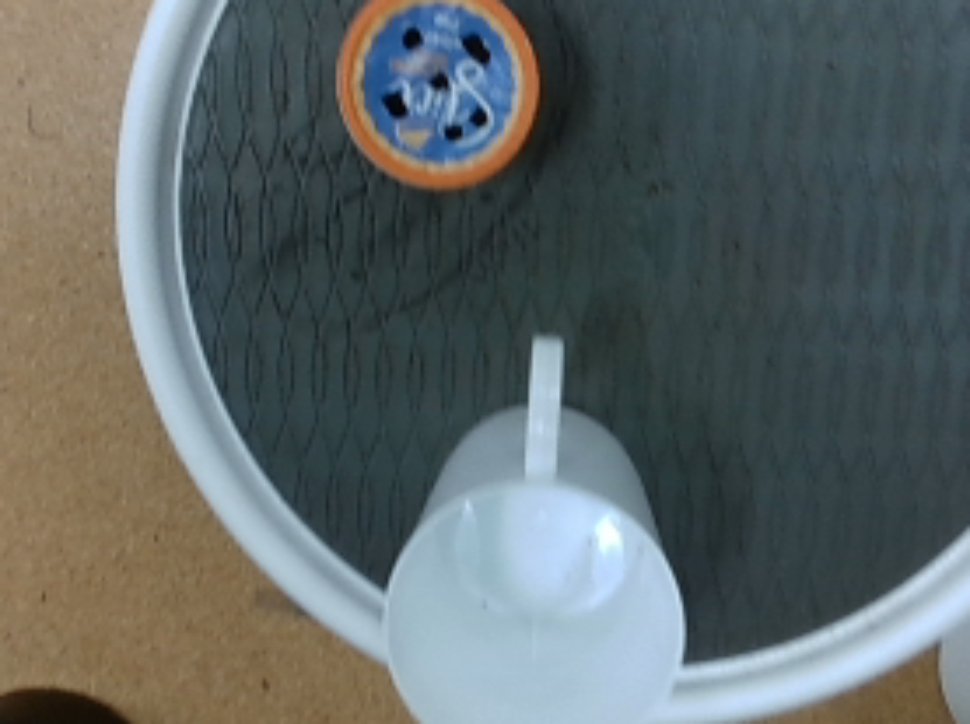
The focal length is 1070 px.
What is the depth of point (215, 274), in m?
0.33
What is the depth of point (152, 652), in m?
0.55
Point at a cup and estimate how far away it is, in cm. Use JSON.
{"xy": [537, 620], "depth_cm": 32.4}
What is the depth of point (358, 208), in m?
0.32
